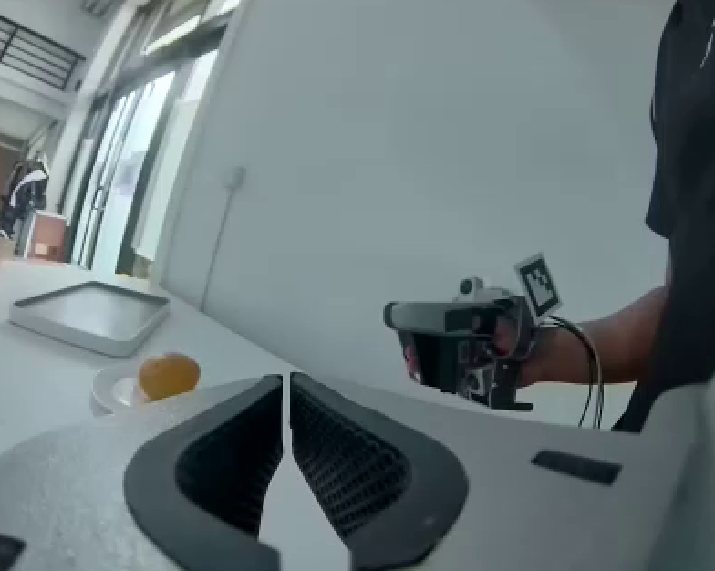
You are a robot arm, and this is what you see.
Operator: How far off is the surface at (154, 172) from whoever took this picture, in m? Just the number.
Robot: 1.573
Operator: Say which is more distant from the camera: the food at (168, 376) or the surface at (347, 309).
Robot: surface at (347, 309)
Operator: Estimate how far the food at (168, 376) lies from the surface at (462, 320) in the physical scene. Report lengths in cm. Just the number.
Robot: 37.0
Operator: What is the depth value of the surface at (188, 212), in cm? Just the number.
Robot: 98.7
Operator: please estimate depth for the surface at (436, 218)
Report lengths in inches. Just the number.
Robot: 26.7
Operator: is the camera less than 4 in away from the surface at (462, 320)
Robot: No.
